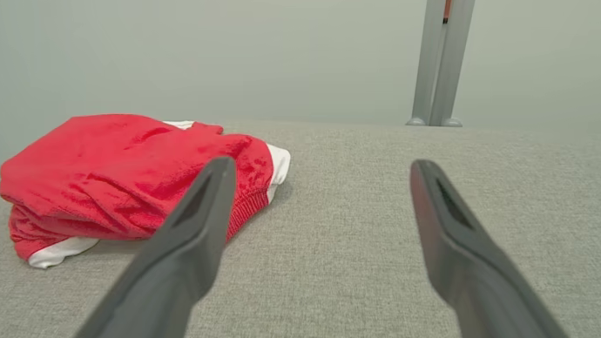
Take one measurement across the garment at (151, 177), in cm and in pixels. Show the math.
Physical size ≈ 19.5 cm
Edge pixels: (7, 200), (290, 155)
Apparent size = √((290 − 7)² + (200 − 155)²) = 287 px
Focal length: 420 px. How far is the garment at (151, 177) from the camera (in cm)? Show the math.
Distance = focal length × physical size / apparent size = 420 × 19.5 / 287 = 28.5 cm
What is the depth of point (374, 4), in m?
0.710
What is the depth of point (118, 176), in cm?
29.0
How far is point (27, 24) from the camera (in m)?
0.737
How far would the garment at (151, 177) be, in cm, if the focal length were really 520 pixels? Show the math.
Distance = focal length × physical size / apparent size = 520 × 19.5 / 287 = 35.3 cm
